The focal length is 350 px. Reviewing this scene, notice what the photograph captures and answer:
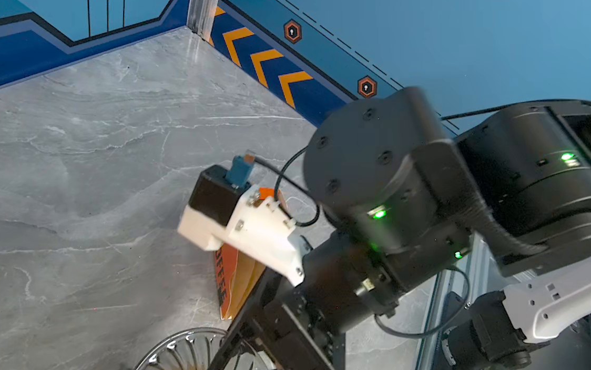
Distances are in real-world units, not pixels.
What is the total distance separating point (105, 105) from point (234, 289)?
361 millimetres

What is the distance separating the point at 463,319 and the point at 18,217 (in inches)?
25.90

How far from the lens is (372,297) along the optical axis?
0.221 meters

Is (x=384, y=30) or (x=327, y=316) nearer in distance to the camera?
(x=327, y=316)

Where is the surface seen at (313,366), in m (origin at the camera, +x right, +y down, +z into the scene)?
(0.011, 0.101, 0.211)

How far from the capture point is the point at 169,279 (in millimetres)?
455

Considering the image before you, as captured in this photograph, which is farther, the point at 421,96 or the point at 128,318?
the point at 128,318

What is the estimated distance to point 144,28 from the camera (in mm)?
737

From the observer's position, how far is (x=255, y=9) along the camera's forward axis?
781 mm

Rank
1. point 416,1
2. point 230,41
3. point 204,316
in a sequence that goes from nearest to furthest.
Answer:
point 204,316, point 416,1, point 230,41

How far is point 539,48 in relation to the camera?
1.868 ft

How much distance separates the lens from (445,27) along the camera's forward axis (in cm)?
62.1

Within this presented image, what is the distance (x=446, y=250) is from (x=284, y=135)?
0.528 m

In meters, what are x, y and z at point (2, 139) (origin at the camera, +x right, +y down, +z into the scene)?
(-0.385, -0.056, 0.484)

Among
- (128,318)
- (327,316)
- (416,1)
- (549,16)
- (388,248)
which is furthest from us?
(416,1)

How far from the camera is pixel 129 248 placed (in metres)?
0.460

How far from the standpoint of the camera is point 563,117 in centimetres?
20.2

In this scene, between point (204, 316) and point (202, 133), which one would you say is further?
point (202, 133)

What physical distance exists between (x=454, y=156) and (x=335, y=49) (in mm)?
639

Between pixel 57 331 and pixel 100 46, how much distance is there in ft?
1.609

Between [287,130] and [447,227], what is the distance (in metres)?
0.545

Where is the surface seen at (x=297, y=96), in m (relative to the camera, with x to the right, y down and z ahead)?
(0.007, -0.195, 0.831)

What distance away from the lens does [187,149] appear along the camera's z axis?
0.592 m
